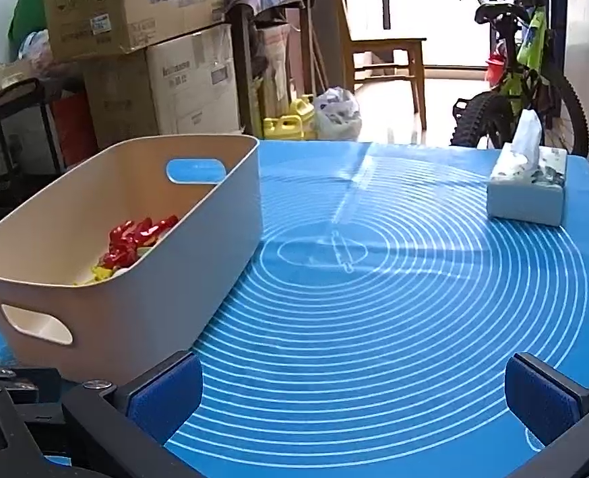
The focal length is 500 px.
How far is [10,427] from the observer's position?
0.236 feet

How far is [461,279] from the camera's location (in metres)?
0.471

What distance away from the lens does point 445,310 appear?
17.05 inches

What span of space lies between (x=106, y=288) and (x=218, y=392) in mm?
125

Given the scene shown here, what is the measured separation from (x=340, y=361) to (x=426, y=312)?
0.315 ft

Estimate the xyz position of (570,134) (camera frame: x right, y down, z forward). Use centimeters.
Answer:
(93.8, -36.7, 152.0)

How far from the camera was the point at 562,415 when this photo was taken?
0.304ft

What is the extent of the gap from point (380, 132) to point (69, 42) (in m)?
1.551

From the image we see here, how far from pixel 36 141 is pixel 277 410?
4.078 feet

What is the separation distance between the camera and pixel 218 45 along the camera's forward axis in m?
1.407

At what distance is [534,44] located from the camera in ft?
4.065

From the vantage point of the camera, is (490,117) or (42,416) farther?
(490,117)

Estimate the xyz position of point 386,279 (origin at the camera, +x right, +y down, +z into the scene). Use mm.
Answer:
(90, 40, 488)

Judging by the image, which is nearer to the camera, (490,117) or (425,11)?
(490,117)

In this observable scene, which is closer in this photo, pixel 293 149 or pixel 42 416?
pixel 42 416

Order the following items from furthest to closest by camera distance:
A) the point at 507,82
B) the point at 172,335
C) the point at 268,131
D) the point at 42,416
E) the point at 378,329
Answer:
the point at 268,131
the point at 507,82
the point at 378,329
the point at 172,335
the point at 42,416

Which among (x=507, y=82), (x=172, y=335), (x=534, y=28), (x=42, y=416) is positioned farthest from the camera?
(x=534, y=28)

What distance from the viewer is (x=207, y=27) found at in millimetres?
1360

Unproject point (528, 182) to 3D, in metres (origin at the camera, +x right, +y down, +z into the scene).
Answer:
(0.264, -0.065, 0.526)

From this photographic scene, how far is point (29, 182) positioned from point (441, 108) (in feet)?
6.924

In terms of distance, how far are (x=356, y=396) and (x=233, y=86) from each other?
1327mm

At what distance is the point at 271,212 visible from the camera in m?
0.645

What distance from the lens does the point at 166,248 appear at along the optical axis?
0.362 metres
